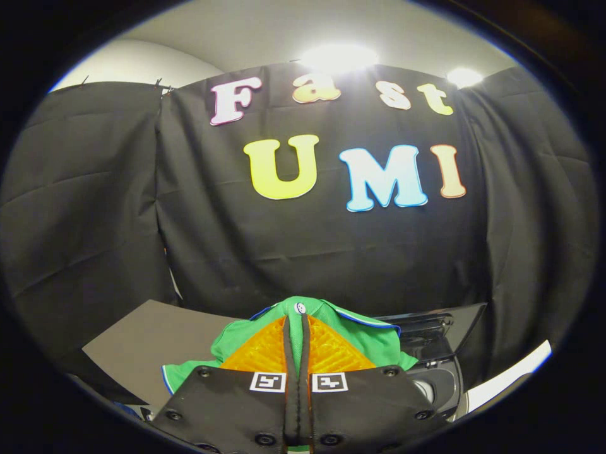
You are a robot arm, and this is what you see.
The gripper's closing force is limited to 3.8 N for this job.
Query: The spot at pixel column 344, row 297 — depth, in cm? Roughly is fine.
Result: 92
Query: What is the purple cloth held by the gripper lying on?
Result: The cloth is green, not purple.
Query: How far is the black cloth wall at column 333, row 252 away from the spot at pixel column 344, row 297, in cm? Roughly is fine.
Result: 26
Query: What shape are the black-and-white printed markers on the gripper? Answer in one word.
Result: Rectangular
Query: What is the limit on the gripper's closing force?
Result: 3.8 N
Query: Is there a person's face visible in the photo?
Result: No, there is no face in view.
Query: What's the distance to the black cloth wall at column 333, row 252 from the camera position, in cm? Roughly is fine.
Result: 90
